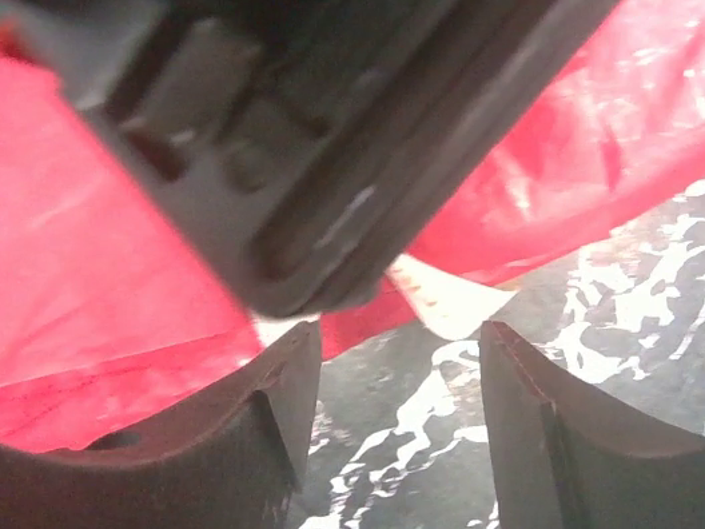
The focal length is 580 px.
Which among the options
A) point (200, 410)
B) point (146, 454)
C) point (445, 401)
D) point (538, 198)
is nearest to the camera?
point (146, 454)

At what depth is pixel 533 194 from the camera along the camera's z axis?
179mm

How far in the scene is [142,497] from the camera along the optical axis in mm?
51

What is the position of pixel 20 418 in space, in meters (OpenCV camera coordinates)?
(-0.122, 0.057, 0.225)

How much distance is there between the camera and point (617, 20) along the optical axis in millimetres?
158

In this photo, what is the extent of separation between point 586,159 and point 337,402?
0.465 feet

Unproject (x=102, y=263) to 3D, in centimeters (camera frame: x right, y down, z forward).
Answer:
(-8.1, 0.0, 19.7)

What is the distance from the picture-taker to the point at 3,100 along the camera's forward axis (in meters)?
0.198

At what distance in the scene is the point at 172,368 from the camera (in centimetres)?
21.7

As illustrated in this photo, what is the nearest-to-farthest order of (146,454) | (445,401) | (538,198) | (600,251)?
1. (146,454)
2. (538,198)
3. (600,251)
4. (445,401)

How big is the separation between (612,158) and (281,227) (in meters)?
0.155

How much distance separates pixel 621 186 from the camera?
17.3 centimetres

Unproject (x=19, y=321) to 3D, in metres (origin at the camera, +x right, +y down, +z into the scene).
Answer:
(-0.107, 0.018, 0.198)

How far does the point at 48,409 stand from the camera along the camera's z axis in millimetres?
224

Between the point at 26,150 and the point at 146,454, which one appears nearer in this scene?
the point at 146,454

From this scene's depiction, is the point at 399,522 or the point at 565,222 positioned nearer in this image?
the point at 565,222

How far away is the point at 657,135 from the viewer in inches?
6.49

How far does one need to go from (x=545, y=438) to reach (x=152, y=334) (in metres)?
0.146

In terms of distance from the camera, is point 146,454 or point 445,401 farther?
point 445,401

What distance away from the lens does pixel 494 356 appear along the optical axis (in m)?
0.118

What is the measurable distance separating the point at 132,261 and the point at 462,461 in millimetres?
156

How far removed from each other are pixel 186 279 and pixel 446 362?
0.356ft

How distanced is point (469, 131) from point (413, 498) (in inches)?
9.50
